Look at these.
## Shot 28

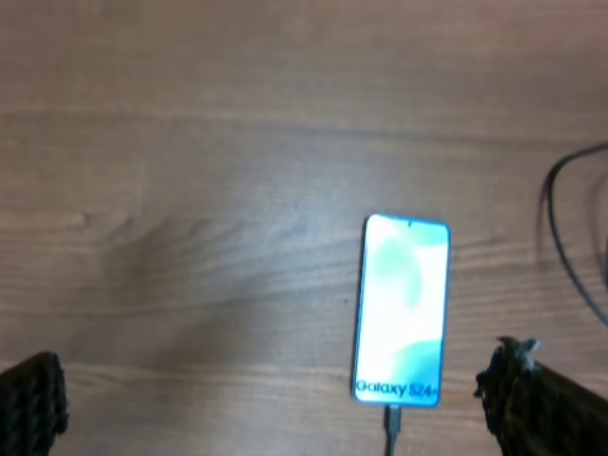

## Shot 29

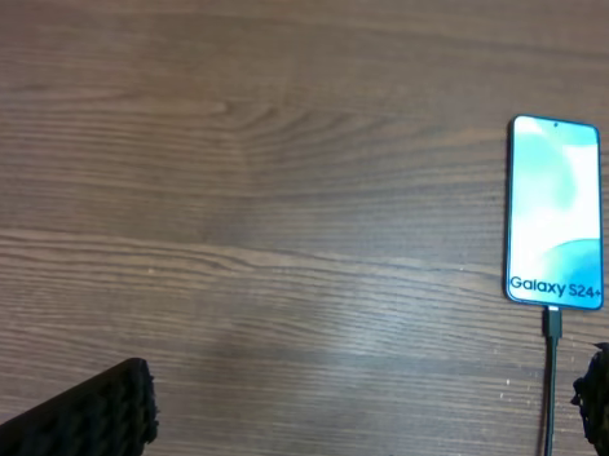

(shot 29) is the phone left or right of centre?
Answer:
right
